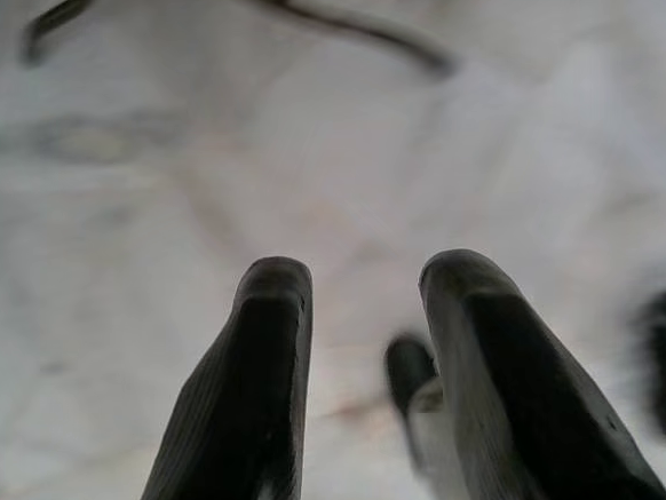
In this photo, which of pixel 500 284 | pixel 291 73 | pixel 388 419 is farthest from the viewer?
pixel 291 73

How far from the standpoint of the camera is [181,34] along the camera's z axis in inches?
31.39

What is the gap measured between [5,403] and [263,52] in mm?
761

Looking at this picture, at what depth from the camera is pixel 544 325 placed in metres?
0.07

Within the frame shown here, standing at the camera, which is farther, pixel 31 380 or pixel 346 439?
pixel 31 380

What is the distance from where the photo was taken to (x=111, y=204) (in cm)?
79.9

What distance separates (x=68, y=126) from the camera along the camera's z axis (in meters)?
0.81

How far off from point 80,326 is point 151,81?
442mm

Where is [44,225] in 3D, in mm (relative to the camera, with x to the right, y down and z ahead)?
(-509, -43, 809)

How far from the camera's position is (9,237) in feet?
2.68

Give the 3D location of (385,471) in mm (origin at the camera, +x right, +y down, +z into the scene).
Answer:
(72, 307, 635)

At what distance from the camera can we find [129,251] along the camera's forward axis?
78.9 centimetres

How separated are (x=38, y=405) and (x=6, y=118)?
20.16 inches

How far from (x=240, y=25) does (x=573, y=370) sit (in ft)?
2.77

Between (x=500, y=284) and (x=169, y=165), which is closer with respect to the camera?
(x=500, y=284)

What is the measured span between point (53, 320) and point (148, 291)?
0.595 ft

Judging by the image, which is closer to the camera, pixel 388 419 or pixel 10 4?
pixel 388 419

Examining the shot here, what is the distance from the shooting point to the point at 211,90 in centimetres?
79.1

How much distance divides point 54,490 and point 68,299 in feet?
1.08

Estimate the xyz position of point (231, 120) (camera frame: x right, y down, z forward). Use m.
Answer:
(-0.173, -0.222, 0.785)

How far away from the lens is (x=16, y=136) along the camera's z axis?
2.682 ft

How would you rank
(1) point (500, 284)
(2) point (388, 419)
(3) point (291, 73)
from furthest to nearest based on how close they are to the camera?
(3) point (291, 73), (2) point (388, 419), (1) point (500, 284)

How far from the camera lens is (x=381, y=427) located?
2.084ft
